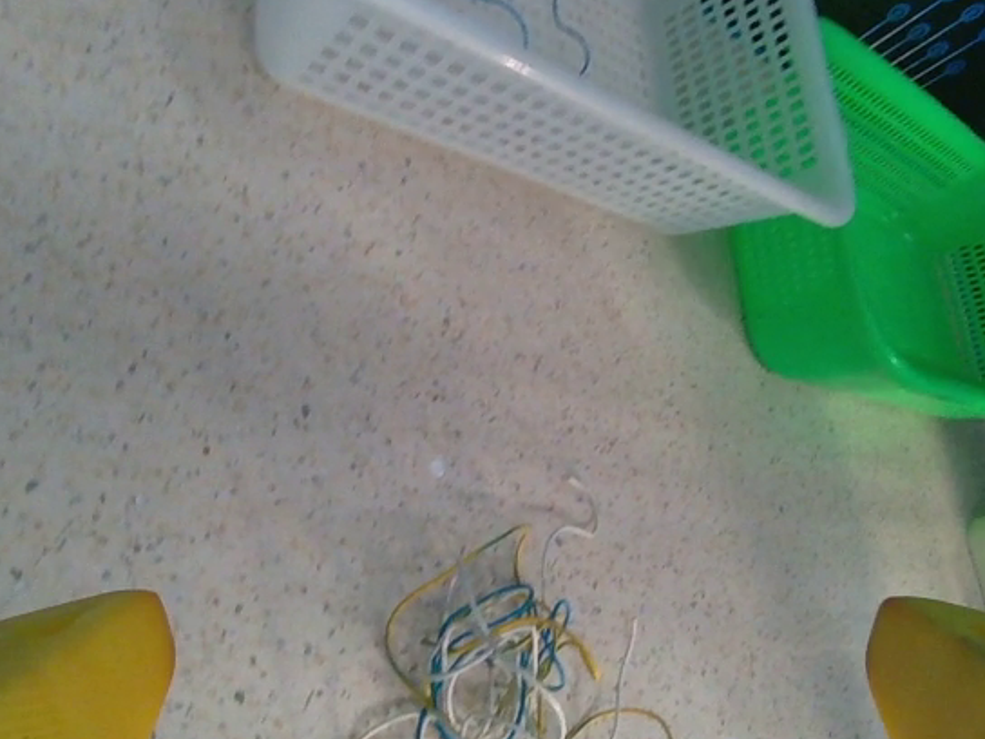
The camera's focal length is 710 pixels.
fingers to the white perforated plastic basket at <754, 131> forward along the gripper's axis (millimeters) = 396
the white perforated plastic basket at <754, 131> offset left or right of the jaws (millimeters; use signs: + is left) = -146
